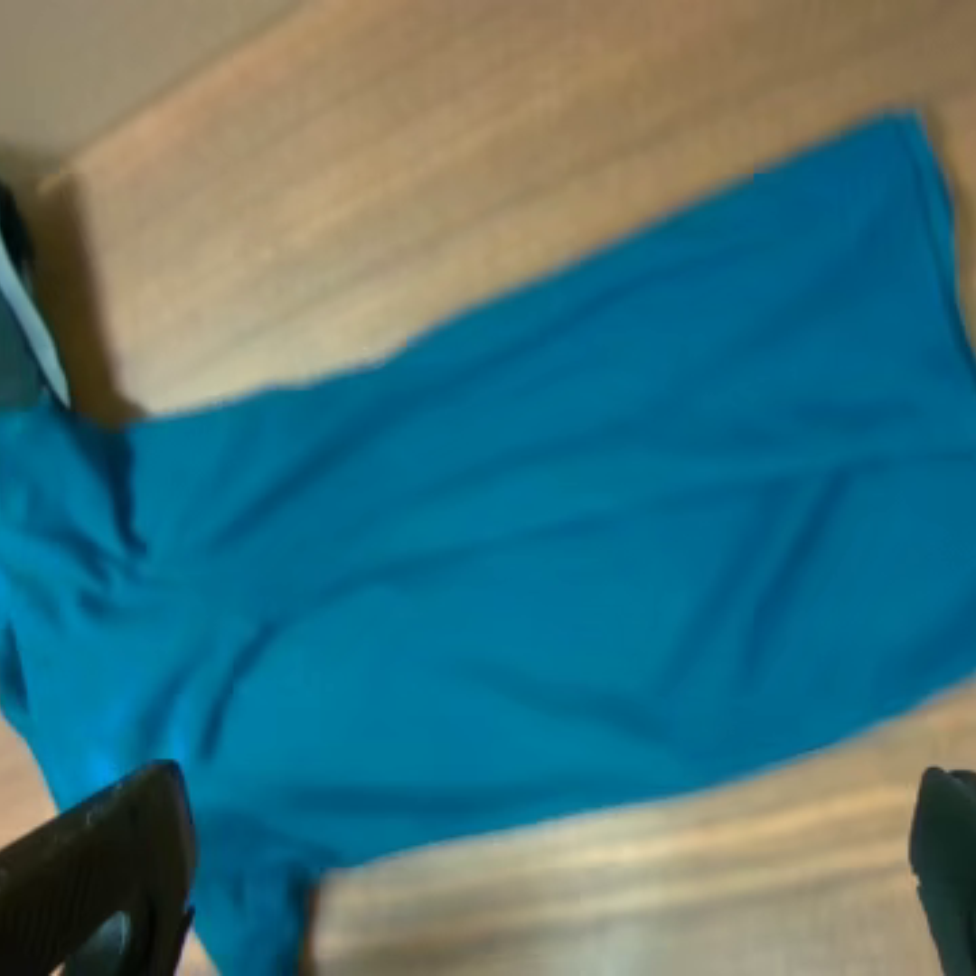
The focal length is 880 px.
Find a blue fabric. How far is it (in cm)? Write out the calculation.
Pixel: (500, 584)
Opposite edges: (427, 337), (610, 804)
Apparent size = √((610 − 427)² + (804 − 337)²) = 502 px
Real size ≈ 29.9 cm
Distance from the camera = focal length × real size ÷ apparent size = 880 × 29.9 ÷ 502 = 52.4 cm
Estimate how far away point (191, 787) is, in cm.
59.1
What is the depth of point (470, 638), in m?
0.520
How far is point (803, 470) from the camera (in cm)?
45.2
